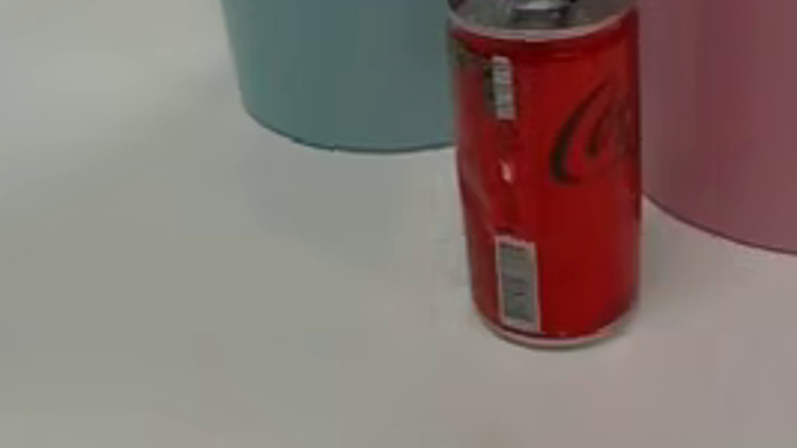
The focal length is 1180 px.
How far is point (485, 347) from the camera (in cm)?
34.9
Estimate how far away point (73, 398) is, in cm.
34.3
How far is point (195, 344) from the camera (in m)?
0.359
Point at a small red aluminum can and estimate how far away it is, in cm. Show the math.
Position in the image: (550, 156)
Edges: (457, 157), (635, 146)
Apparent span = sqrt((635 - 457)**2 + (157 - 146)**2) = 178 px
True span ~ 4.9 cm
Depth = focal length * true span / apparent span = 1180 * 4.9 / 178 = 32.5 cm
